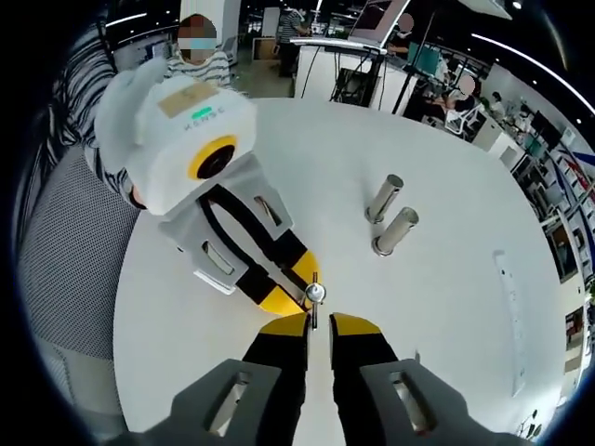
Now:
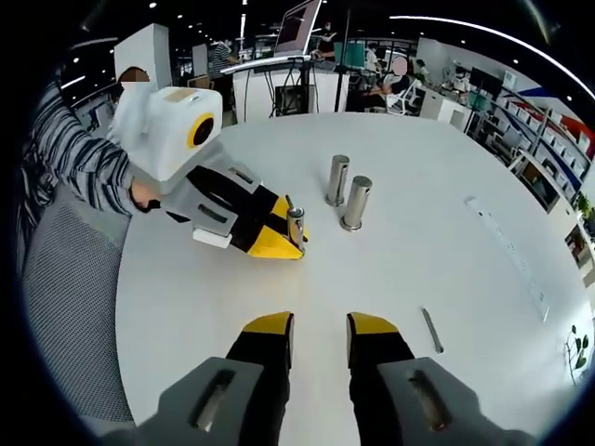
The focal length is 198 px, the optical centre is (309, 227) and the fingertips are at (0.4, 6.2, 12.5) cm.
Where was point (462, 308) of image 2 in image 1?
[451, 360]
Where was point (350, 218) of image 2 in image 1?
[383, 243]
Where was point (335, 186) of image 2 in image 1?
[379, 203]
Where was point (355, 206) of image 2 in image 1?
[393, 235]
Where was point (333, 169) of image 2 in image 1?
[383, 188]
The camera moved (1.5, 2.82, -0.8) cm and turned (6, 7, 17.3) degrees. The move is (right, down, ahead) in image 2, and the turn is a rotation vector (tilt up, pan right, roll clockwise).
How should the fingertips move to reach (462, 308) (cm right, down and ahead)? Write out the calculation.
Same point in image 1: (451, 360)
Lens distortion: too large to triangulate
Depth by eye ≈ 16.0 cm
Right of the camera ≈ 17.5 cm
Down from the camera ≈ 9.2 cm
Offset = (right, down, depth) - fingertips = (17.5, 9.2, 16.0) - (0.4, 6.2, 12.5) = (17.1, 3.0, 3.5) cm
Between the fingers? no
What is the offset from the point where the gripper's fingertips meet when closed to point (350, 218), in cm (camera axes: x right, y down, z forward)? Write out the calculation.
Same point in image 1: (383, 243)
Lens distortion: small
Corrected for the turn = (383, 243) rotated by (-6, -7, -17.3) degrees = (362, 244)
Disparity in y = 244 - 218 = 26 px
Pixels from centre = 244 - 227 = 17 px
Depth = (focal length × move down - pixels from centre × move ahead) / disparity = (198 × 2.82 - 17 × (-0.8)) / 26 = (558.36 - (-13.6)) / 26 = 571.96 / 26 = 22.0 cm
Right of the camera = (x - centre x) × depth / focal length = (350 - 309) × 22.0 / 198 = 4.6 cm
Down from the camera = (y - centre y) × depth / focal length = (218 - 227) × 22.0 / 198 = -1.0 cm
Offset = (right, down, depth) - fingertips = (4.6, -1.0, 22.0) - (0.4, 6.2, 12.5) = (4.2, -7.2, 9.5) cm
Between the fingers? no
